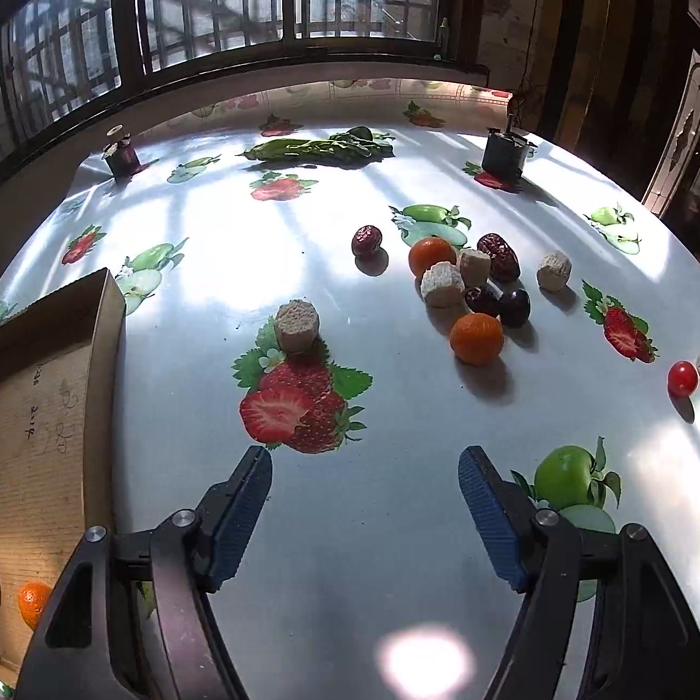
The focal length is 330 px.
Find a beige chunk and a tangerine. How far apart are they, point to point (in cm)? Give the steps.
Beige chunk: at (296, 322), depth ≈ 18.5 cm
Tangerine: at (476, 336), depth ≈ 17.7 cm
Difference across the image ≈ 10.1 cm
Depth difference = 18.5 - 17.7 = 0.8 cm
Straight-line distance = √(difference across the image² + depth difference²) = √(10.1² + 0.8²) = 10.1 cm
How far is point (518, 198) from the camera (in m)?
0.325
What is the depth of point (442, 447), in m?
0.162
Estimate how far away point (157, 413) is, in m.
0.166
